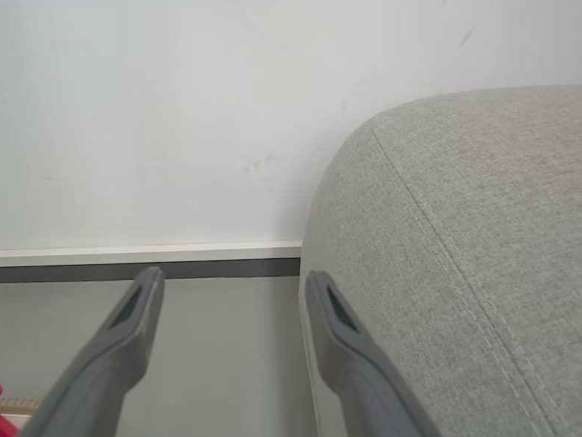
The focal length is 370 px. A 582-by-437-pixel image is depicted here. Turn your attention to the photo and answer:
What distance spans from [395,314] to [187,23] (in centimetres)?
36.3

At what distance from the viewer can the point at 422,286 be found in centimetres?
18.4

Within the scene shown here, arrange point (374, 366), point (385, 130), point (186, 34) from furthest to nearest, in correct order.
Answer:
point (186, 34) > point (385, 130) > point (374, 366)

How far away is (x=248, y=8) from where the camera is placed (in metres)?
0.39

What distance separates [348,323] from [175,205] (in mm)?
471

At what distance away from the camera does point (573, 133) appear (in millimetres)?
227

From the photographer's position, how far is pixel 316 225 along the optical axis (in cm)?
33.6

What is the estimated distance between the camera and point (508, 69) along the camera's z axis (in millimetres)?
462

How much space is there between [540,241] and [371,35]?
0.33 meters

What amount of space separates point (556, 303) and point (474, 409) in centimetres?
5.1

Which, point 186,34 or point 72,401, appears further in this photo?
point 186,34

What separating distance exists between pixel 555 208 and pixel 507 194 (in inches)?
0.86

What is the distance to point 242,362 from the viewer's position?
481 millimetres

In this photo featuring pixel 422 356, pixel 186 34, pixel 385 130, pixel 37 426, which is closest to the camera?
pixel 37 426

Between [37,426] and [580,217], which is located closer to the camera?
[37,426]

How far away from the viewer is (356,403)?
68 mm

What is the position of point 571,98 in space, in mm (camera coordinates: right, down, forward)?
(188, -81, 273)

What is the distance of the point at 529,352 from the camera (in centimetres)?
13.7

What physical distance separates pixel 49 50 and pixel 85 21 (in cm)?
5.6

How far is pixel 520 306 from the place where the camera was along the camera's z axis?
15.1cm

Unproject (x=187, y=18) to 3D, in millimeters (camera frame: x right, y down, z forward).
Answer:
(-110, -210, 385)

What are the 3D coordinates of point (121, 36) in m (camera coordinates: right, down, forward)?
(-0.182, -0.197, 0.384)
